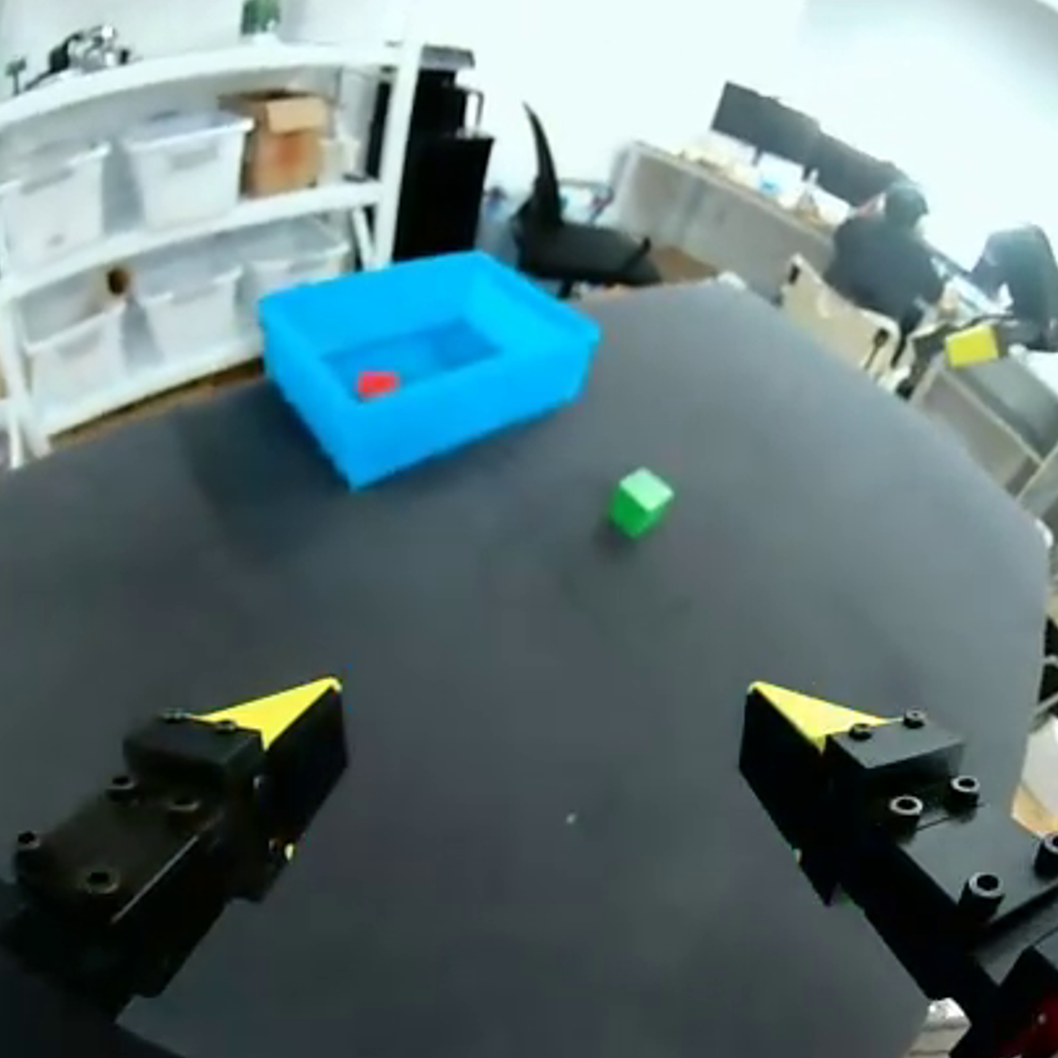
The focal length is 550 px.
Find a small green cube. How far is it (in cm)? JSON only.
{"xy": [643, 495], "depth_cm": 37.4}
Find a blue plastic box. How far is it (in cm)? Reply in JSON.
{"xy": [500, 330], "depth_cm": 50.9}
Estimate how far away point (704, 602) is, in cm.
35.6
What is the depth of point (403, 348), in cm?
47.9
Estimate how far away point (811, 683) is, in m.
0.322
